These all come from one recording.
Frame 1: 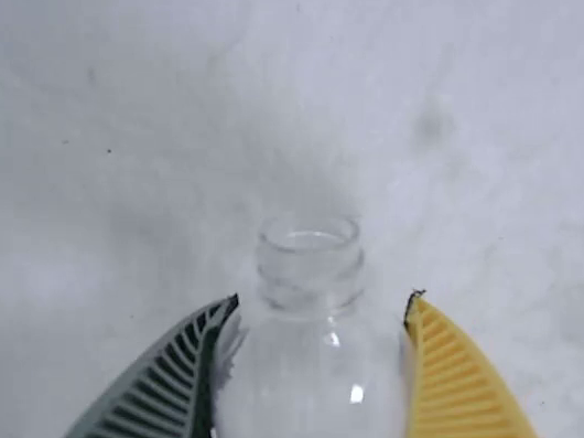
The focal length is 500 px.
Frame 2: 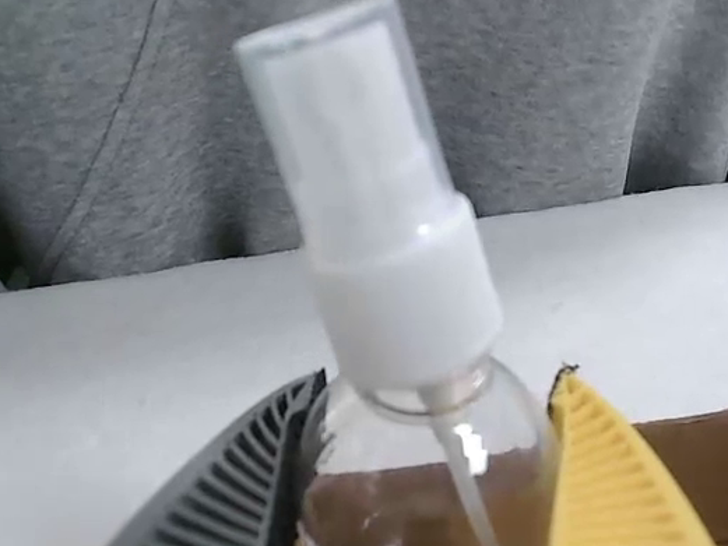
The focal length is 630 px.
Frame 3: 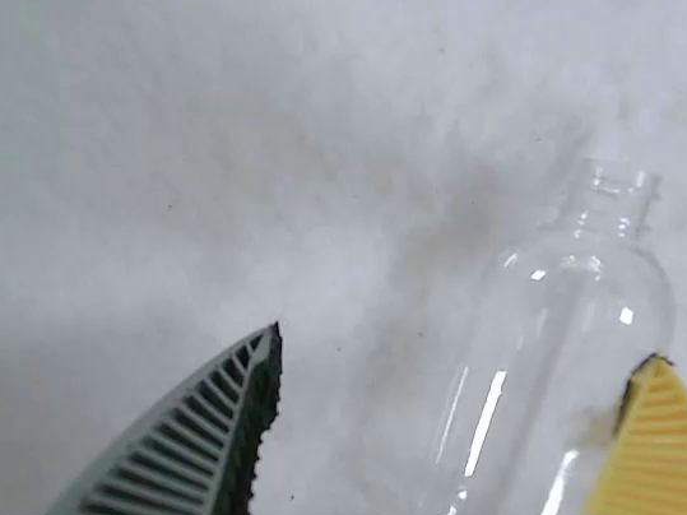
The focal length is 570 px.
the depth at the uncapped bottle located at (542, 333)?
around 144 mm

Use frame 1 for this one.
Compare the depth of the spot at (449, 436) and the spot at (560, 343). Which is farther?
the spot at (560, 343)

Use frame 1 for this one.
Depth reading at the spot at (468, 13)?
around 142 mm

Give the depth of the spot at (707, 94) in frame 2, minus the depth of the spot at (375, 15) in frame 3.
170 mm

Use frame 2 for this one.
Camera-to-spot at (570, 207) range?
around 337 mm

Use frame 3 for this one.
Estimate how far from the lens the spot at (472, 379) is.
around 151 mm

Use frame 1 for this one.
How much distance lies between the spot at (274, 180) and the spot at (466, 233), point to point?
around 59 mm

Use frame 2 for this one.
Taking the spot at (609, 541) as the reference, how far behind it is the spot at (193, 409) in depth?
around 145 mm

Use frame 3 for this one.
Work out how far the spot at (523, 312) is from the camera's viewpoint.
around 146 mm

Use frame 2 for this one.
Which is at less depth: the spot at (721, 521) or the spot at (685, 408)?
the spot at (721, 521)

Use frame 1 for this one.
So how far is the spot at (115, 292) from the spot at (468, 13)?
around 128 mm

